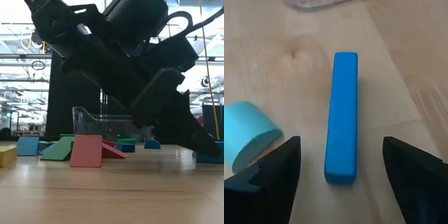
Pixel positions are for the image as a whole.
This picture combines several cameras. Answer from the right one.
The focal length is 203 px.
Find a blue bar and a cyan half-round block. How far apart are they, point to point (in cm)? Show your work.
Blue bar: at (343, 116), depth ~ 10.4 cm
Cyan half-round block: at (241, 134), depth ~ 10.8 cm
Gap in the image plane ~ 5.5 cm
Depth gap = 10.8 - 10.4 = 0.4 cm
Distance = sqrt(gap in the image plane**2 + depth gap**2) = sqrt(5.5**2 + 0.4**2) = 5.5 cm
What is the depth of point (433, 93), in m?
0.136
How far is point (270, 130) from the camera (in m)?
0.115
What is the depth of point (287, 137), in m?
0.125
